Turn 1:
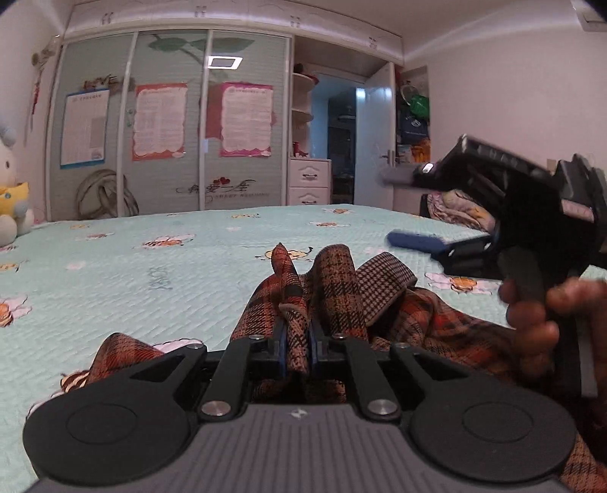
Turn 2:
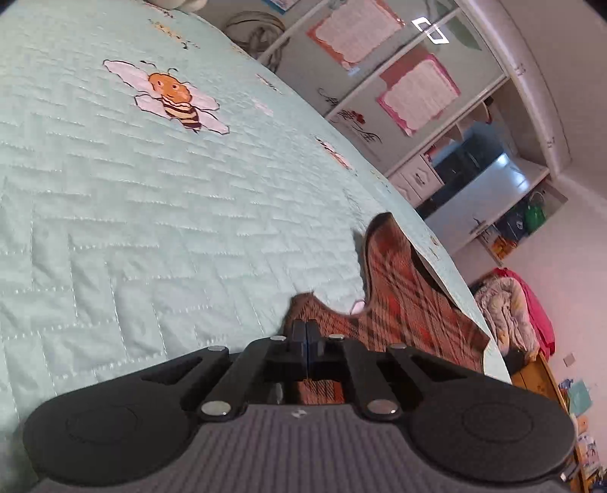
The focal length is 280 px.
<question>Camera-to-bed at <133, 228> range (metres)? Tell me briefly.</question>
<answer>The bed at <133, 228> sits about 0.11 m away.</answer>
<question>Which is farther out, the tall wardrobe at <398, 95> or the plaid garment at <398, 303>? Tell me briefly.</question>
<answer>Farther: the tall wardrobe</answer>
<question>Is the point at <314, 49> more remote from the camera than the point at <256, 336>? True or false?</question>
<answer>true</answer>
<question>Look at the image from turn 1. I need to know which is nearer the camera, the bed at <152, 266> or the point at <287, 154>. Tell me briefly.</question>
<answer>It's the bed at <152, 266>.</answer>
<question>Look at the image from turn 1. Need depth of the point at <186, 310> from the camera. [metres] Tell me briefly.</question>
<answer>0.34 m from the camera.</answer>
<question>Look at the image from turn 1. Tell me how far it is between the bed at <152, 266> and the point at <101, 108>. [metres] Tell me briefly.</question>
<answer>Roughly 2.01 m.</answer>
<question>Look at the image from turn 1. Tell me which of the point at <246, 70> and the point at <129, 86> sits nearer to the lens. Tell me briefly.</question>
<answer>That's the point at <129, 86>.</answer>
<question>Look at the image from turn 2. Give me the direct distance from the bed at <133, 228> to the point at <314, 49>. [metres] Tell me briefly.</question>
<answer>I'd say 2.11 m.</answer>
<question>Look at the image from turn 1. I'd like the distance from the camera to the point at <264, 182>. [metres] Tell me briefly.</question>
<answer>Approximately 2.24 m.</answer>
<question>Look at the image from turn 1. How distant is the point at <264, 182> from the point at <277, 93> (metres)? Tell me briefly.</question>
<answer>Close to 0.78 m.</answer>
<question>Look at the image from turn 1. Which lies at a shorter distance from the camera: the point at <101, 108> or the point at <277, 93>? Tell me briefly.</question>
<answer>Closer: the point at <101, 108></answer>
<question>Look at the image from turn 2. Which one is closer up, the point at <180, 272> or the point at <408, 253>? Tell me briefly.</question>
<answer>The point at <180, 272> is closer to the camera.</answer>
